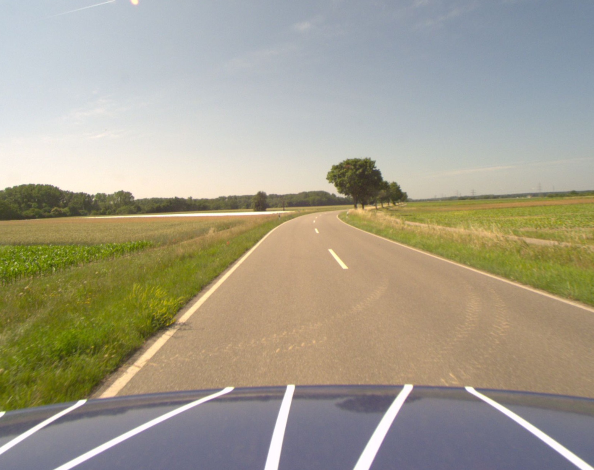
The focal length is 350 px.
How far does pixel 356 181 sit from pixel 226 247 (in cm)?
5803

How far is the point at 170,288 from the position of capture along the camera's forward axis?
6864 mm

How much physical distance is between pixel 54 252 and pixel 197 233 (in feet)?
37.0

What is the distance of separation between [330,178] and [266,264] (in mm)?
58007

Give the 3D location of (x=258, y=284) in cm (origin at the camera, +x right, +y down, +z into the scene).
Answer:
(-85, 107, 771)

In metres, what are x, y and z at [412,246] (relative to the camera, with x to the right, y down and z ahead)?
(4.37, 0.43, 13.34)

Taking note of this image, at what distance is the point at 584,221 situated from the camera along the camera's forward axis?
33895 mm

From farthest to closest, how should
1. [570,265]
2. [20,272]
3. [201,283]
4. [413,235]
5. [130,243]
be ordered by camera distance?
1. [130,243]
2. [413,235]
3. [20,272]
4. [570,265]
5. [201,283]

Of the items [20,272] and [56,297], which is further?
[20,272]

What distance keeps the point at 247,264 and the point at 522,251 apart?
7692 mm

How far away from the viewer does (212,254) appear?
1188 centimetres

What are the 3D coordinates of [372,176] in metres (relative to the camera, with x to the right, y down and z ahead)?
(13.49, -10.68, 62.24)

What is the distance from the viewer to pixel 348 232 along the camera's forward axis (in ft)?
71.0

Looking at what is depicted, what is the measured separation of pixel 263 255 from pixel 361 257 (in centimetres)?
336

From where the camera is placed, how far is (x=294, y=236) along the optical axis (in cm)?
1962

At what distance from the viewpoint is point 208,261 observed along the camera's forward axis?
10.7m

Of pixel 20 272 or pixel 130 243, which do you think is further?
pixel 130 243

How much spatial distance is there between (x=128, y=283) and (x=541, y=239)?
19496 millimetres

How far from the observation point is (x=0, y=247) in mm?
26092

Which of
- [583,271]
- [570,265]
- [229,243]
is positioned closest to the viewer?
[583,271]

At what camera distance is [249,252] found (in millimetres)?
13066

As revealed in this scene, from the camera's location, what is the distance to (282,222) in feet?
109
